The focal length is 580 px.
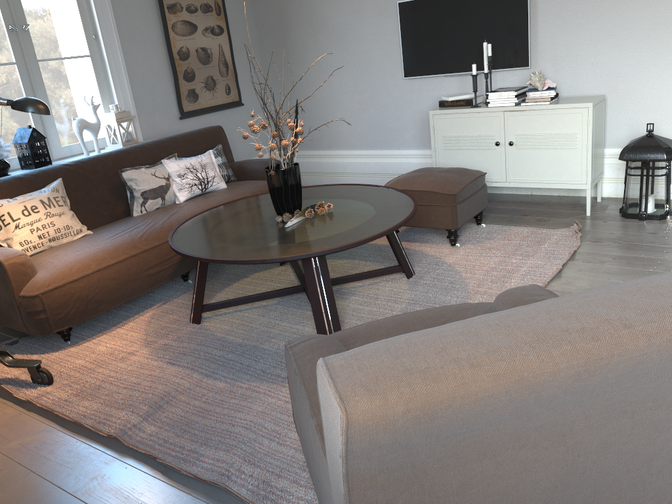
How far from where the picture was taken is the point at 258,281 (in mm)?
3565

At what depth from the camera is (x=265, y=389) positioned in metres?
2.38

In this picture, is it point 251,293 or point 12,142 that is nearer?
point 251,293

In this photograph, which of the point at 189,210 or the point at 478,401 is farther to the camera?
the point at 189,210

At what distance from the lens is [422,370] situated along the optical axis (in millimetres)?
957

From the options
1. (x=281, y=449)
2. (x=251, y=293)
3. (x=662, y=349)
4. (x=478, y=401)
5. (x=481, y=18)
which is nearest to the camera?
(x=478, y=401)

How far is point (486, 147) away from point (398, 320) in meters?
2.68

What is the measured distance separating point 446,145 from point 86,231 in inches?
101

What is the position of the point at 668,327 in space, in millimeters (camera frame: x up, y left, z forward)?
(-138, -582, 1018)

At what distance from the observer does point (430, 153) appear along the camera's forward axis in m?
5.02

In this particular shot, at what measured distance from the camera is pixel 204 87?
203 inches

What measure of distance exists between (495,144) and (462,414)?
3.46m

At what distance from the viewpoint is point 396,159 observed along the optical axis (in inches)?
206

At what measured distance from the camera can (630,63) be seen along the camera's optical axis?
13.0ft

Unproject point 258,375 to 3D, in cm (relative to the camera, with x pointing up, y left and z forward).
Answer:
(-54, 33, 248)

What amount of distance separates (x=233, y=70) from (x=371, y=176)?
1620mm

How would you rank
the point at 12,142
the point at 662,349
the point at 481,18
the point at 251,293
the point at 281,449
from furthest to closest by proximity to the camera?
the point at 481,18, the point at 12,142, the point at 251,293, the point at 281,449, the point at 662,349

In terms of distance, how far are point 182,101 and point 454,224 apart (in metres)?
2.72

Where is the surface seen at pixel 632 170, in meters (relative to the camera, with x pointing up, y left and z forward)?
(0.49, -1.90, 3.72)

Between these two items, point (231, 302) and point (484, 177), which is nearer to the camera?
point (231, 302)

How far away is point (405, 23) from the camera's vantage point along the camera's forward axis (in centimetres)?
474

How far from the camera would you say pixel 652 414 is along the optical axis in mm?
1133

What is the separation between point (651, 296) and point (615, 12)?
139 inches
